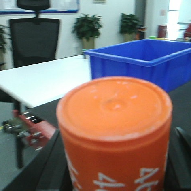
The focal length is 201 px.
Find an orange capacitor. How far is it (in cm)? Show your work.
Pixel: (114, 130)
Edges: (61, 134), (169, 134)
Apparent size = 169 - 61 = 108 px
True size ≈ 4.1 cm
Distance = focal length · true size / apparent size = 201 · 4.1 / 108 = 7.6 cm
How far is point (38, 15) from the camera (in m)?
1.822
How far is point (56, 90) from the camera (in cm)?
100.9
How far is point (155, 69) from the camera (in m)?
0.723
